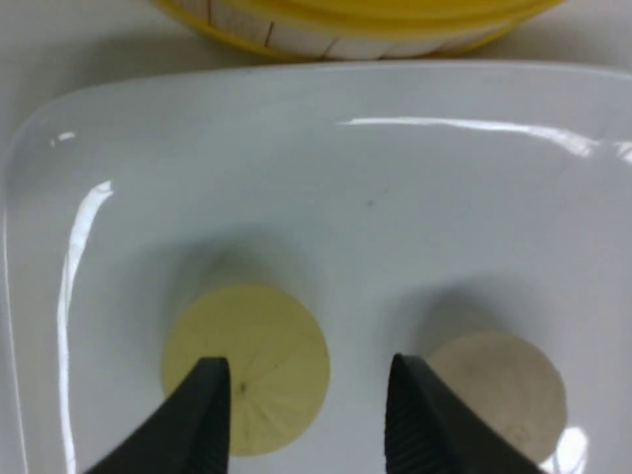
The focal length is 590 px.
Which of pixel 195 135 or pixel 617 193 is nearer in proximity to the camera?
pixel 195 135

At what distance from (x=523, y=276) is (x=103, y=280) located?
155mm

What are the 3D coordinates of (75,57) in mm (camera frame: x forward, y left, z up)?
(198, 81, 60)

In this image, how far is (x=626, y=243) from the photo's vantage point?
0.775 ft

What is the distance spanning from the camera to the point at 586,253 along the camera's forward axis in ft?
0.77

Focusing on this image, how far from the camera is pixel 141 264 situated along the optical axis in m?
0.21

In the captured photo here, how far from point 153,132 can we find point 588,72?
0.15 meters

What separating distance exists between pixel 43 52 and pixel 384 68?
0.12 m

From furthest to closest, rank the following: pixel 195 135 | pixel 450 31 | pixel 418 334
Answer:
pixel 418 334 → pixel 195 135 → pixel 450 31

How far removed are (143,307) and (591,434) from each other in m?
0.18

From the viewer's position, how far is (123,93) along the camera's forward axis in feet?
0.62

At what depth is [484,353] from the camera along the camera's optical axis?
7.87 inches

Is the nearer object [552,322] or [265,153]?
[265,153]

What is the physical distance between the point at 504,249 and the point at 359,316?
0.06m

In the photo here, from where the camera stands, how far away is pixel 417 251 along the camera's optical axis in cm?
22.3

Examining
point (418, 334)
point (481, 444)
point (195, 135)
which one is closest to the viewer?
point (481, 444)

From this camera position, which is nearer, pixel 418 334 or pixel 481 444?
pixel 481 444

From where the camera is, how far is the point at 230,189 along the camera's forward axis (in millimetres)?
208

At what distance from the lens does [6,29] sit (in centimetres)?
19.3

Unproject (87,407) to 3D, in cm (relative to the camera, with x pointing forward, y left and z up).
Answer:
(20.8, 8.1, -6.1)

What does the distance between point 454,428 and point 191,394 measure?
0.04 m

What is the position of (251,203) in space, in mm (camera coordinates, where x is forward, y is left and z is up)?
(210, 23, 12)

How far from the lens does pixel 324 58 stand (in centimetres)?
19.8
